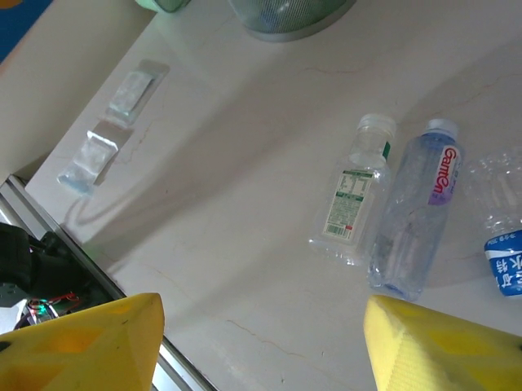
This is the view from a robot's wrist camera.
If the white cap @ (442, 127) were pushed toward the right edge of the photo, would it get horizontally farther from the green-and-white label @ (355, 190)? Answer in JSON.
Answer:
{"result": "yes"}
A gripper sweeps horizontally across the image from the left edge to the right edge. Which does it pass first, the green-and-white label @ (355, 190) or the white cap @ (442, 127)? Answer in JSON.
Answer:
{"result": "the green-and-white label"}
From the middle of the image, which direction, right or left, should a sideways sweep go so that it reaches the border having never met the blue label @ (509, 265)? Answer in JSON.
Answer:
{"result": "left"}
